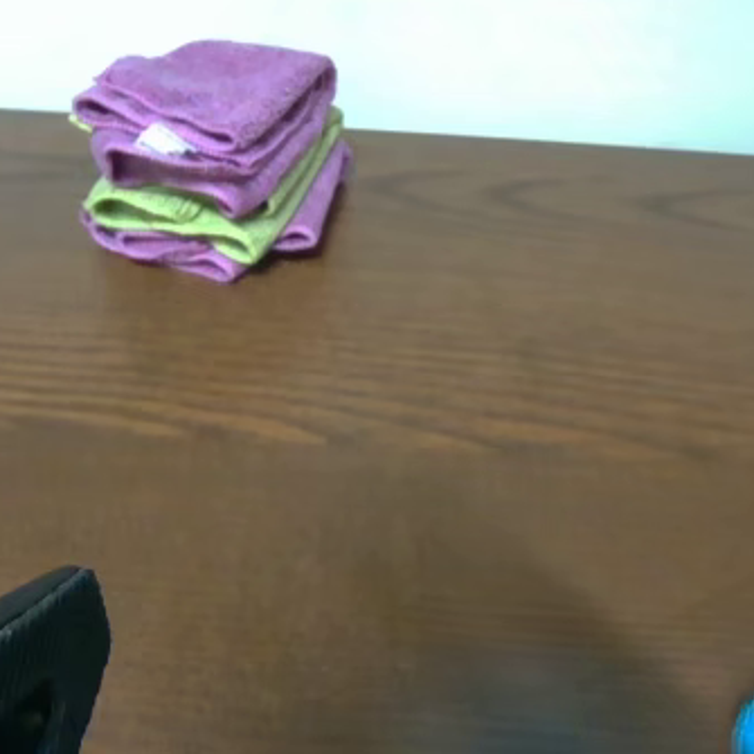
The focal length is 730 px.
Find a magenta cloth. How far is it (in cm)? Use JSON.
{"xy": [237, 93], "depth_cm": 39.9}
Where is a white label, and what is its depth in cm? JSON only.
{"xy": [156, 138], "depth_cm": 35.7}
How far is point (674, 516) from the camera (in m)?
0.303
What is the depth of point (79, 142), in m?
0.544
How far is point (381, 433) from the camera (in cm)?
33.2
